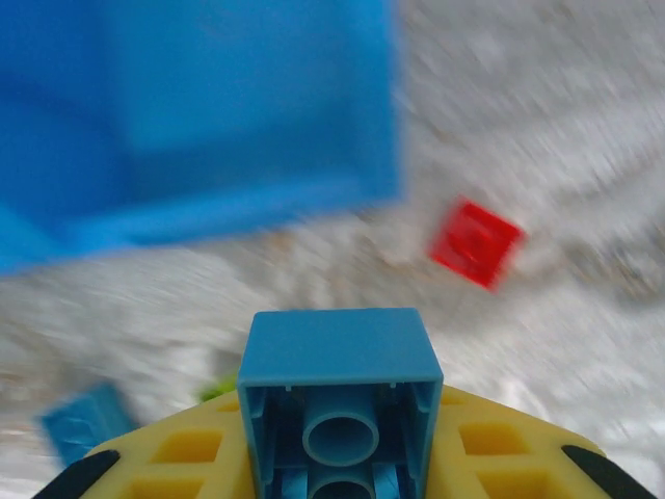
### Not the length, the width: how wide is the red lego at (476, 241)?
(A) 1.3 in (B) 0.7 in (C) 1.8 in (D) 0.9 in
A

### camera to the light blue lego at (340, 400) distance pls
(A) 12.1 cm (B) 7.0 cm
B

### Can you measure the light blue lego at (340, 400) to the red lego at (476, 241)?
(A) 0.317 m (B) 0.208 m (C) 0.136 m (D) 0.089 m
C

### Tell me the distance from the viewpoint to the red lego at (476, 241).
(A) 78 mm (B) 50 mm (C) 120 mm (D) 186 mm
D

